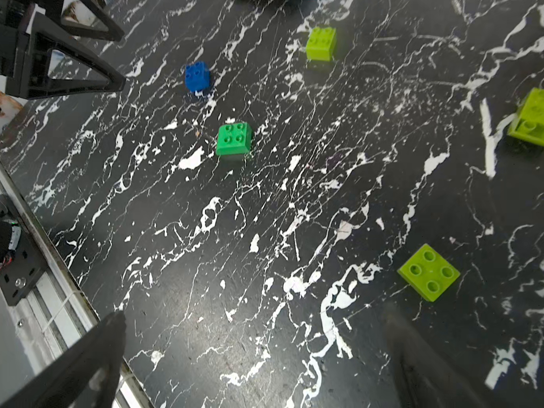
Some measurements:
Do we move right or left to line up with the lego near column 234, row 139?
Left
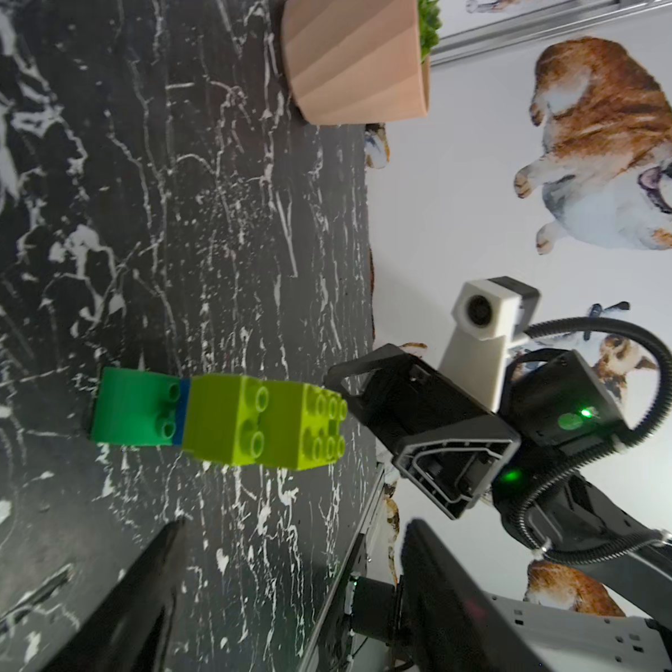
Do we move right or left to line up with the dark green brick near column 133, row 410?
Left
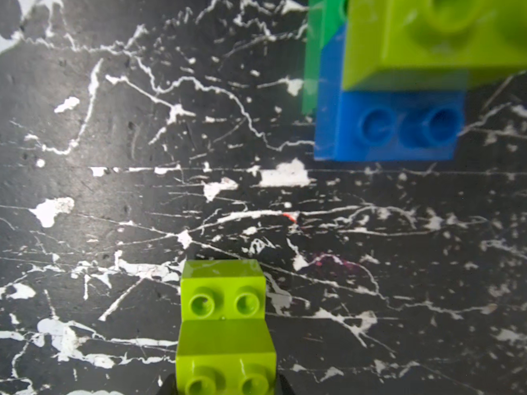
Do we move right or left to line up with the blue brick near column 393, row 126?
Right
